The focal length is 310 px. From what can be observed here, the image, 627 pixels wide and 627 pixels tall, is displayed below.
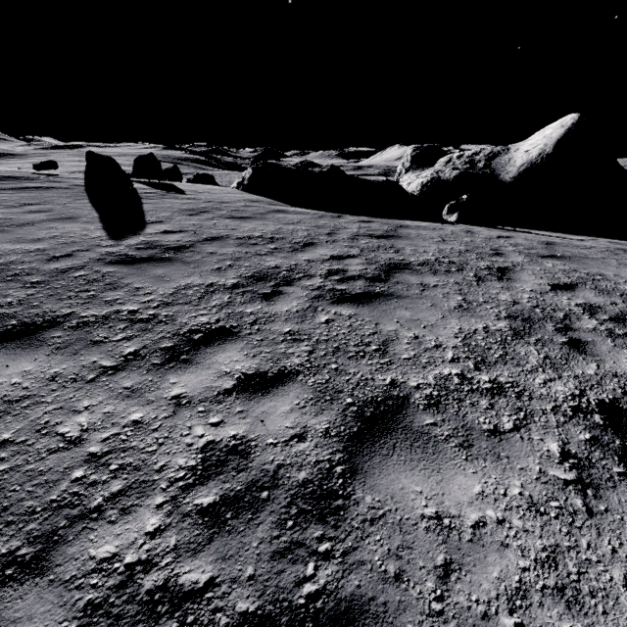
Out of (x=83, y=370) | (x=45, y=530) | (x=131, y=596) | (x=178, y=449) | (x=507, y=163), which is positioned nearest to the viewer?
(x=131, y=596)

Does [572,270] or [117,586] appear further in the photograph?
[572,270]

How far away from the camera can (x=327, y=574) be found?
1.73 metres

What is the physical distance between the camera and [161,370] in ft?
10.4

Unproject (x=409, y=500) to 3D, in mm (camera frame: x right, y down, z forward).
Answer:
(645, 1260, 2117)

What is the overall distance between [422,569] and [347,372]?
174 cm

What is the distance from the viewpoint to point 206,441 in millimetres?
2451

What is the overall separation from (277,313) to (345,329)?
977 mm

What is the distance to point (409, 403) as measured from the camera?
2.93 metres

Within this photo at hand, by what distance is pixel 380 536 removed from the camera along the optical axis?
191 cm

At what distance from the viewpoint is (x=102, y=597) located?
1.60 m

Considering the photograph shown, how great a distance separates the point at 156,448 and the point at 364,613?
1.73 m

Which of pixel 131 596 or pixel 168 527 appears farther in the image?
pixel 168 527

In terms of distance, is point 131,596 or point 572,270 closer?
point 131,596

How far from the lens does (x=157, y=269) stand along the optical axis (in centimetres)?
546

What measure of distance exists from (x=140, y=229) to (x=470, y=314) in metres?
7.30

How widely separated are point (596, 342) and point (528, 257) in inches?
158

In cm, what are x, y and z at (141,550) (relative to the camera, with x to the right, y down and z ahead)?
(-98, 135, 179)

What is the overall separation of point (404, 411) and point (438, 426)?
30 cm

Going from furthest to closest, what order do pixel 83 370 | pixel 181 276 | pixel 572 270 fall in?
1. pixel 572 270
2. pixel 181 276
3. pixel 83 370

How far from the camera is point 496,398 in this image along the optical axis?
3037mm

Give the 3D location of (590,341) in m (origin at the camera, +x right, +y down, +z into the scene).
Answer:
(3.58, 0.36, 4.06)

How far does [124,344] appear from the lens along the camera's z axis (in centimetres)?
352
